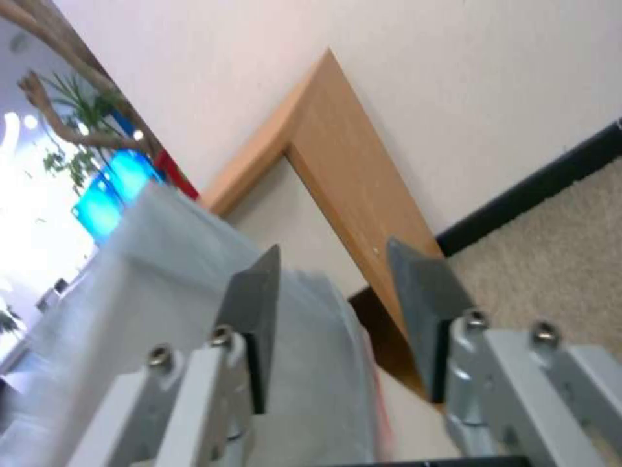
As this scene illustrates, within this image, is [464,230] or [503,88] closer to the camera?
[503,88]

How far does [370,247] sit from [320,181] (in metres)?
0.09

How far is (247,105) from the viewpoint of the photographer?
2.190 ft

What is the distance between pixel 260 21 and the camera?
0.60 metres

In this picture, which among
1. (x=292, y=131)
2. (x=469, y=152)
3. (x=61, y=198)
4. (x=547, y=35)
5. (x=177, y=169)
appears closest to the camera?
(x=292, y=131)

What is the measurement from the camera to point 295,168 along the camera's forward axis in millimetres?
319

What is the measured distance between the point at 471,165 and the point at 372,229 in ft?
1.18

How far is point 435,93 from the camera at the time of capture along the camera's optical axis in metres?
0.59

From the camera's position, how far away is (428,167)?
0.65 m

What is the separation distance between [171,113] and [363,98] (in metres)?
0.42

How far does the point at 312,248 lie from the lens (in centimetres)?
36.0

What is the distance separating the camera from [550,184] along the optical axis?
623 mm

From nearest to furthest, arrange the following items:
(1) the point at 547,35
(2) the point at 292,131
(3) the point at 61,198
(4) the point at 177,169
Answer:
(2) the point at 292,131
(1) the point at 547,35
(4) the point at 177,169
(3) the point at 61,198

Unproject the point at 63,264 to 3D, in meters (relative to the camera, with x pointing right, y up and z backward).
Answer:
(-3.648, -0.336, -4.600)

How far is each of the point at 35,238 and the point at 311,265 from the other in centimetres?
552.2

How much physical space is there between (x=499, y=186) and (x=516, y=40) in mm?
208

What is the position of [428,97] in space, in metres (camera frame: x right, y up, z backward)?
(0.219, 0.193, -0.600)

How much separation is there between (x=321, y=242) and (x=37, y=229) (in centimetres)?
554.1

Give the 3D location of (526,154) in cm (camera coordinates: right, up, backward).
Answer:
(41.2, 11.4, -61.1)

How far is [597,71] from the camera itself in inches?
21.11

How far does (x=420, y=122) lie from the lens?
620 millimetres

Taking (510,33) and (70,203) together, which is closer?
(510,33)

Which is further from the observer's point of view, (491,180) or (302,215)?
(491,180)
